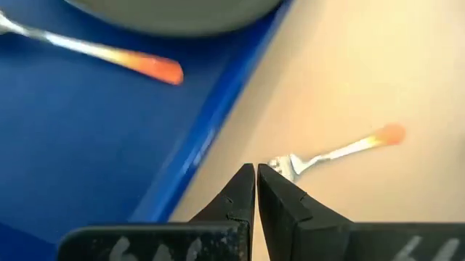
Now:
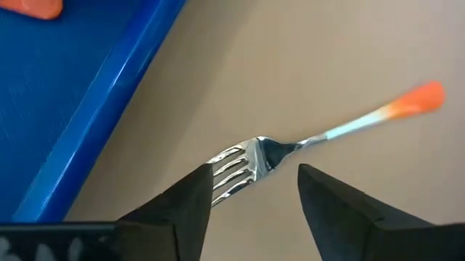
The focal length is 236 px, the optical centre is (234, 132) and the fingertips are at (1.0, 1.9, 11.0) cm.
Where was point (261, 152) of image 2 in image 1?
[290, 165]
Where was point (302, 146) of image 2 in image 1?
[315, 162]
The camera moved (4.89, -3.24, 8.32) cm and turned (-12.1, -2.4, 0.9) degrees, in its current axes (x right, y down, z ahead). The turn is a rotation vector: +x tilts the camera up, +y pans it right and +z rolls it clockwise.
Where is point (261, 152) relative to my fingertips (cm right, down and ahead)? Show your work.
Match in image 1: (290, 165)
Lens distortion: small
Corrected for the turn = (290, 165) rotated by (12.1, 2.4, -0.9) degrees = (300, 114)
Disparity in x = 300 - 261 = 39 px
Pixels from centre = 300 - 234 = 66 px
Depth = (focal length · move right - pixels from centre · move ahead) / disparity = (236 · 4.89 - 66 · 8.32) / 39 = (1154.04 - 549.12) / 39 = 604.92 / 39 = 15.5 cm
Right of the camera = (x - centre x) · depth / focal length = (261 - 234) · 15.5 / 236 = 1.8 cm
Down from the camera = (y - centre y) · depth / focal length = (152 - 132) · 15.5 / 236 = 1.3 cm
Offset = (right, down, depth) - fingertips = (1.8, 1.3, 15.5) - (1.0, 1.9, 11.0) = (0.8, -0.6, 4.5) cm
Between the fingers? no
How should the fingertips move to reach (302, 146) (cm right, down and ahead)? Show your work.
Match in image 1: (315, 162)
Lens distortion: small
Corrected for the turn = (315, 162) rotated by (12.1, 2.4, -0.9) degrees = (326, 111)
Disparity in y = 111 - 146 = -35 px
Pixels from centre = 111 - 132 = -21 px
Depth = (focal length · move down - pixels from centre · move ahead) / disparity = (236 · (-3.24) - (-21) · 8.32) / (-35) = (-764.64 - (-174.72)) / (-35) = -589.92 / (-35) = 16.9 cm
Right of the camera = (x - centre x) · depth / focal length = (302 - 234) · 16.9 / 236 = 4.9 cm
Down from the camera = (y - centre y) · depth / focal length = (146 - 132) · 16.9 / 236 = 1.0 cm
Offset = (right, down, depth) - fingertips = (4.9, 1.0, 16.9) - (1.0, 1.9, 11.0) = (3.9, -0.9, 5.9) cm
Between the fingers? no
